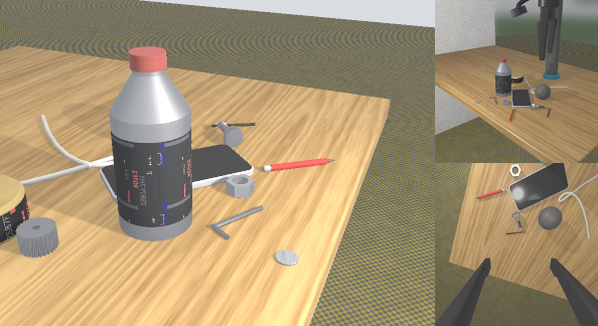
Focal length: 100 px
- What is the true 3D distance from the surface at (537,324) to the surface at (475,194)?
- 2120 millimeters
- The surface at (537,324) closer than the ball at pixel (550,218)?
- No
- What depth would a depth sensor at the camera report for the pen at pixel (491,193)?
- 295 millimeters
- Tell me the distance between the ball at pixel (550,218) and the pen at pixel (491,193).
- 177 millimeters
- Camera-wise, the surface at (458,203) or the surface at (556,184), which is closer?
- The surface at (556,184)
- please estimate depth for the bolt at pixel (517,218)
- 319 millimeters
- Report the depth value at the surface at (585,175).
- 297 millimeters
- Estimate the distance between the camera and the phone at pixel (539,185).
- 293 millimeters
